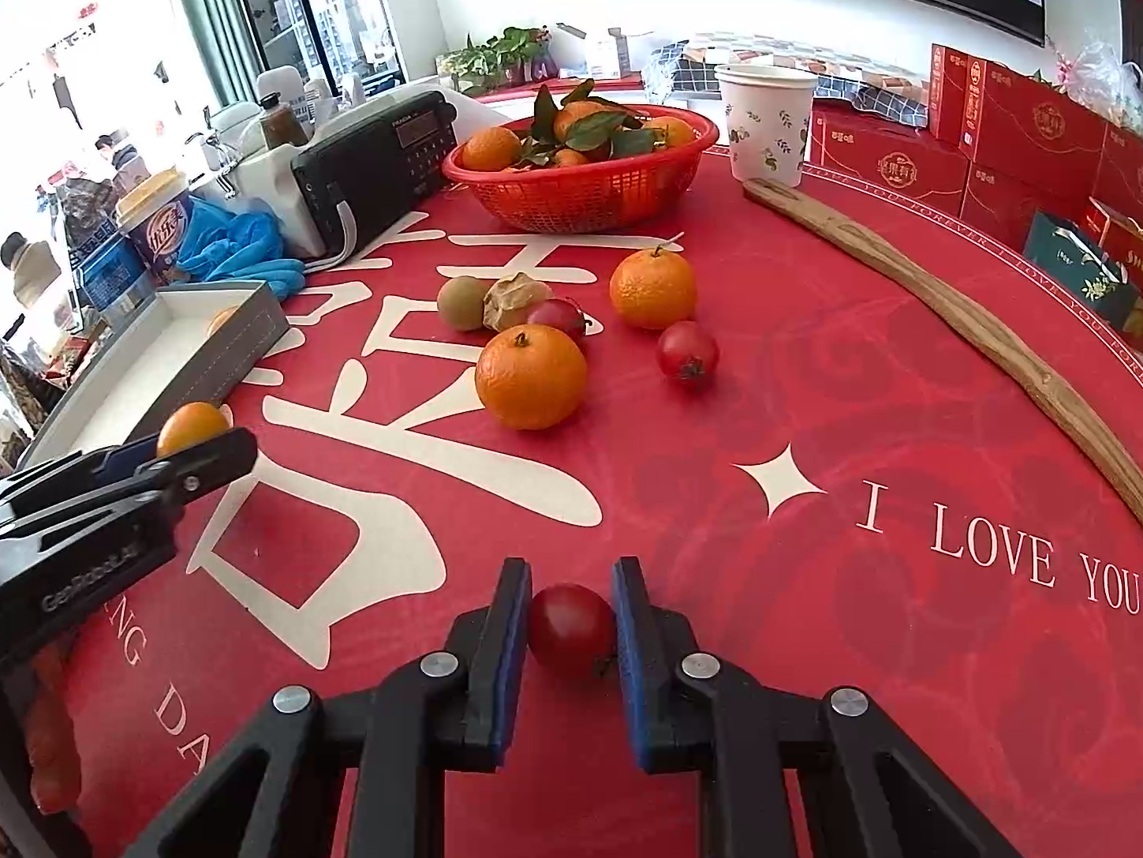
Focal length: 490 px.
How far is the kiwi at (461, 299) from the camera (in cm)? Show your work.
Real size ≈ 2.5 cm
Endpoints: (456, 331), (466, 275)
Apparent size = √((466 - 456)² + (331 - 275)²) = 57 px
Distance from the camera = focal length · real size / apparent size = 490 · 2.5 / 57 = 21.5 cm
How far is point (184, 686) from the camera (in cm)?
12.2
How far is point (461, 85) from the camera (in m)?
1.55
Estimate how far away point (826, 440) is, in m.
0.15
